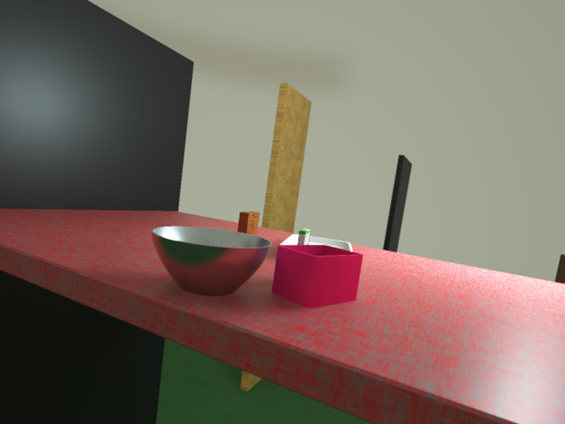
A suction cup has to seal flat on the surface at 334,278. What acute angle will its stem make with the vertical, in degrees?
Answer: 90
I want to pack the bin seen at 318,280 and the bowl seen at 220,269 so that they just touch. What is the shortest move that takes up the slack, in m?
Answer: 0.007
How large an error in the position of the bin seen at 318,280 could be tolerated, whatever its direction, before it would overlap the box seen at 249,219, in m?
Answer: 0.291
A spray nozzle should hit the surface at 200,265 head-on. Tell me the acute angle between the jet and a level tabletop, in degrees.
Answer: 27
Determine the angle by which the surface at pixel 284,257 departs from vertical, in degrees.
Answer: 0
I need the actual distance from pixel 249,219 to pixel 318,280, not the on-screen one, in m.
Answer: 0.370
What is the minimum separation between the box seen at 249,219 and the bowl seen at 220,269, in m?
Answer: 0.280
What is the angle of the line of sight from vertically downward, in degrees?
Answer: 87
